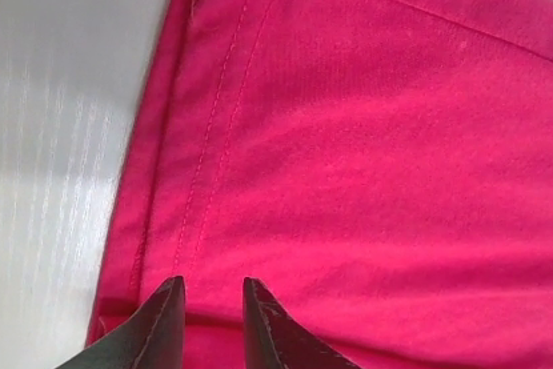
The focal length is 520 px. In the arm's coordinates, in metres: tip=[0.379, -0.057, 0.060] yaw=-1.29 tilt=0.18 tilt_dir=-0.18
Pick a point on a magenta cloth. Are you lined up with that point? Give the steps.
Magenta cloth: pixel (381, 131)
Where the gripper would land: (203, 201)
Offset right in the image ≈ 0.056 m
Offset up in the image ≈ 0.028 m
Image right, in the arm's axes = (cos(yaw), sin(yaw)) = (cos(-1.29), sin(-1.29)) = (0.277, -0.961)
Image up, in the arm's axes = (-sin(yaw), cos(yaw)) = (0.961, 0.277)
Move = offset right × image right + offset up × image up = 0.056 × (0.277, -0.961) + 0.028 × (0.961, 0.277) = (0.042, -0.046) m
New position = tip + move = (0.379, -0.057) + (0.042, -0.046) = (0.421, -0.103) m
Distance to move = √(0.042² + (-0.046)²) = 0.062 m
Lined up (within 0.02 m)? 0.062 ≥ 0.02, so no
